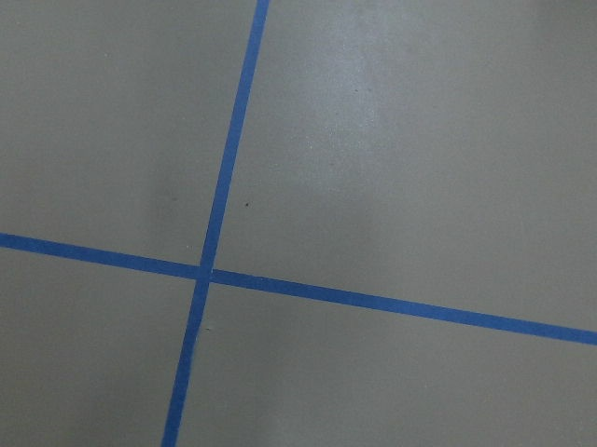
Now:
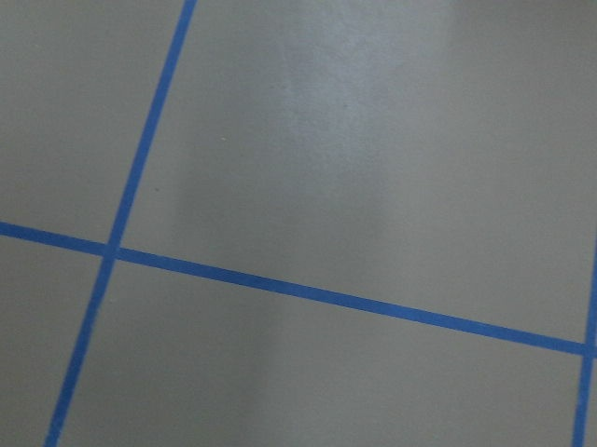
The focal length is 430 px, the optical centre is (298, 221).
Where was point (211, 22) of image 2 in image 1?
[285, 26]
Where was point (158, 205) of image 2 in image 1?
[249, 222]
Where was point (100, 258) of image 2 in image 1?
[194, 282]
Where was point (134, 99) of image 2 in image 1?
[214, 111]
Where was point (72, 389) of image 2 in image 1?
[176, 427]
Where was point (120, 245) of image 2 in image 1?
[213, 267]
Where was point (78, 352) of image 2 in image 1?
[179, 386]
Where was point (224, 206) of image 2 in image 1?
[318, 218]
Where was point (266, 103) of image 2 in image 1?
[351, 107]
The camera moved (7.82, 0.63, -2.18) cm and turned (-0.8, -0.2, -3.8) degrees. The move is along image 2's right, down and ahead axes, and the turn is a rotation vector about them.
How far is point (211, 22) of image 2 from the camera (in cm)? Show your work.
Same point in image 1: (285, 26)
Lens distortion: small
Corrected for the turn = (285, 26) rotated by (0.8, 0.2, 3.8) degrees = (300, 18)
Shift in x = 300 - 211 = 89 px
Pixels from centre = 300 - 298 = 2 px
Depth = (focal length * move right - pixels from centre * move ahead) / shift = (430 * 7.82 - 2 * (-2.18)) / 89 = (3362.6 - (-4.36)) / 89 = 3366.96 / 89 = 37.8 cm
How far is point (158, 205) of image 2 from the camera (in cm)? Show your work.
Same point in image 1: (249, 222)
Lens distortion: small
Corrected for the turn = (249, 222) rotated by (0.8, 0.2, 3.8) degrees = (251, 213)
Shift in x = 251 - 158 = 93 px
Pixels from centre = 251 - 298 = -47 px
Depth = (focal length * move right - pixels from centre * move ahead) / shift = (430 * 7.82 - (-47) * (-2.18)) / 93 = (3362.6 - 102.46) / 93 = 3260.14 / 93 = 35.1 cm
